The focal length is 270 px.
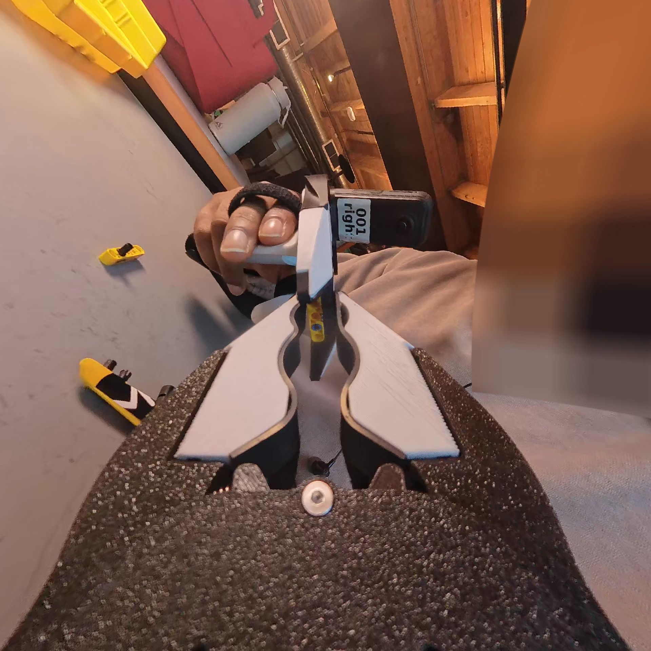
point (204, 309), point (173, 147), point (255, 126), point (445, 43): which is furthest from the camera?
point (445, 43)

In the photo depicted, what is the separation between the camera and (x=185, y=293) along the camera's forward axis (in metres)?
0.246

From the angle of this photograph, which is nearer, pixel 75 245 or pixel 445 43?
pixel 75 245

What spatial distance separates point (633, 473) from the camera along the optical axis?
177 millimetres

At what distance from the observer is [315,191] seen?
0.162 m

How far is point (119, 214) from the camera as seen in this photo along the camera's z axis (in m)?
0.224

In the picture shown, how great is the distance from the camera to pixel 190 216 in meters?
0.381

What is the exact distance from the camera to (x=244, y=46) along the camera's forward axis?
76.5cm

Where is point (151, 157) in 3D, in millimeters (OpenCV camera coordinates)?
(-238, -230, 373)

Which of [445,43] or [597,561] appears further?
[445,43]

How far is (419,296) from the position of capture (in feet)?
1.113

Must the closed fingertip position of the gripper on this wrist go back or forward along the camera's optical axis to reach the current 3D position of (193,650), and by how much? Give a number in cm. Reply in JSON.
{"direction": "back", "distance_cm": 11.6}

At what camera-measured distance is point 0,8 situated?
0.241 metres

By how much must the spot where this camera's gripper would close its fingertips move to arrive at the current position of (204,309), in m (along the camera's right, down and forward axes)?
(-0.116, -0.001, 0.110)

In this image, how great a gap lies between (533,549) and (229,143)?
995 millimetres

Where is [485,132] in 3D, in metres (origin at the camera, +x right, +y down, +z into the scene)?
(1.958, -2.361, 3.346)

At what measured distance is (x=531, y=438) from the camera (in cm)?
20.5

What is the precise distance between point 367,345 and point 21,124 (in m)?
0.268

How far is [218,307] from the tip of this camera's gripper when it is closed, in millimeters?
181

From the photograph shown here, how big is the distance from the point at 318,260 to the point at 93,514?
0.111 metres

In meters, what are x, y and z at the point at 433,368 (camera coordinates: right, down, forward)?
(0.035, 0.014, 0.089)

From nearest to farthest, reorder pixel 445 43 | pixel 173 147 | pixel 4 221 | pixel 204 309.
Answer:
pixel 4 221 → pixel 204 309 → pixel 173 147 → pixel 445 43

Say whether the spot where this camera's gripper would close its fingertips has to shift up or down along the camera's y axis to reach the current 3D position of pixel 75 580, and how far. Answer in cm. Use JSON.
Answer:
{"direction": "down", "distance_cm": 5.6}

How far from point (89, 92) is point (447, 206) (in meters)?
4.854

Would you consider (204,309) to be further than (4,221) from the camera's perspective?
Yes

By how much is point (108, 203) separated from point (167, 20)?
0.848 m

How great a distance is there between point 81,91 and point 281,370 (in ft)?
1.382
